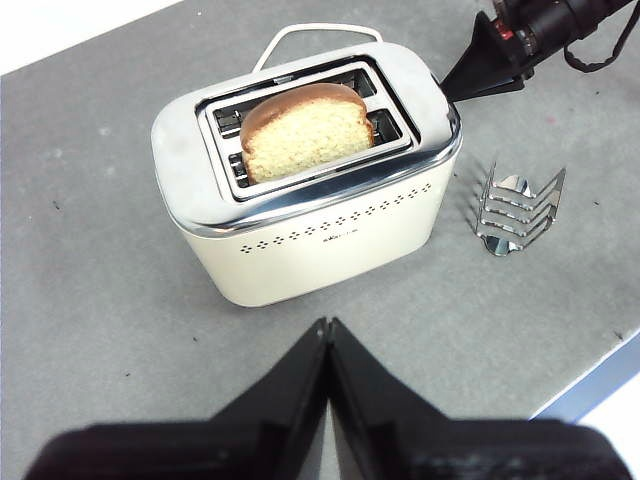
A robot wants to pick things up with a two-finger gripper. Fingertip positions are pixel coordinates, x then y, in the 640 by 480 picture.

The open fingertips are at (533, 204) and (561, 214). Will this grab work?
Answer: Yes

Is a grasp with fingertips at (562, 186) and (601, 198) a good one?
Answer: No

